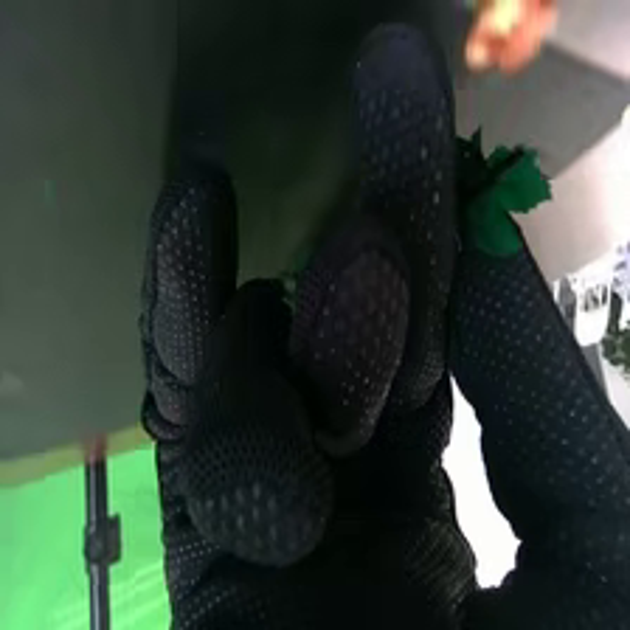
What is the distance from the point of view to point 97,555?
35.9cm

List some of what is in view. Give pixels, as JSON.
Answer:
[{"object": "green leaf", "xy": [510, 201]}]

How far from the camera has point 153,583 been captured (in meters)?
0.961

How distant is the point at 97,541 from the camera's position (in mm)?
361
